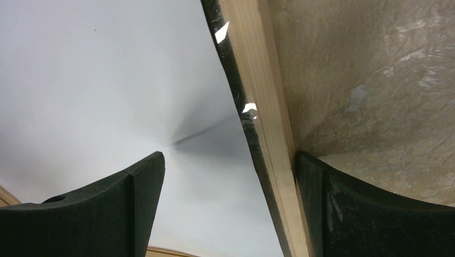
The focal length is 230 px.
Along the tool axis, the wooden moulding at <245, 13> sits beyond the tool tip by 1.9 cm.
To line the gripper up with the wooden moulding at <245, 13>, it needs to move 0.7 cm right.
